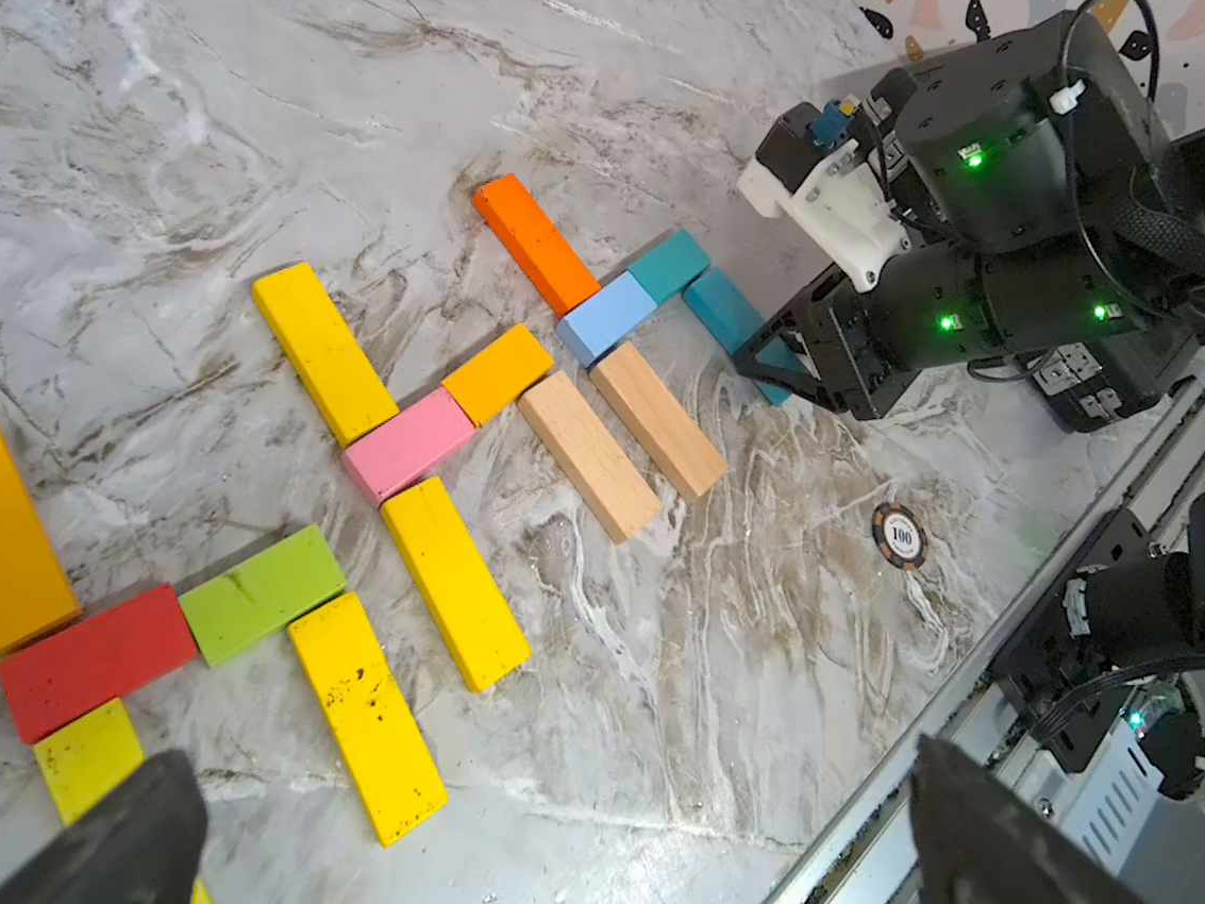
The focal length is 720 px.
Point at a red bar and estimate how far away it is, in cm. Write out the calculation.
Pixel: (101, 658)
Endpoints: (76, 624), (115, 697)
Span in the image = √((115 − 76)² + (697 − 624)²) = 83 px
Real span ≈ 3.0 cm
Distance = focal length × real span / span in the image = 720 × 3.0 / 83 = 26.0 cm
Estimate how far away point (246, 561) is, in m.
0.302
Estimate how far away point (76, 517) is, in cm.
29.7
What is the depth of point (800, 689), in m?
0.382
